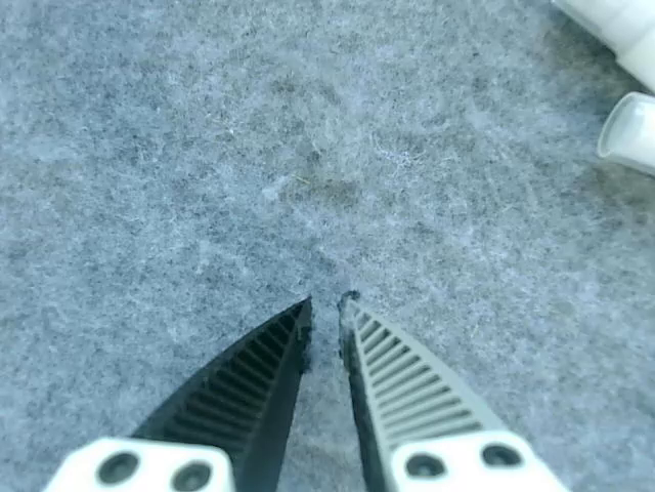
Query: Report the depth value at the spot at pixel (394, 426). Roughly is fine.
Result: roughly 3 in
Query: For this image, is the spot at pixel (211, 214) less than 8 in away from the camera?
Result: yes
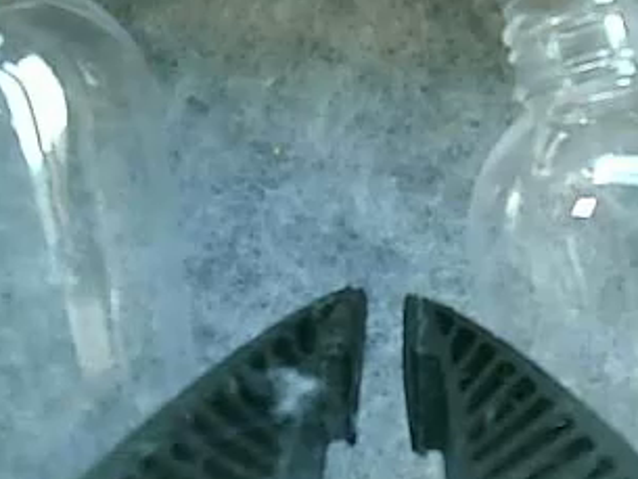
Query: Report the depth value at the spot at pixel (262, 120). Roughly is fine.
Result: roughly 6 in
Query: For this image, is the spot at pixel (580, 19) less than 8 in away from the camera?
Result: yes
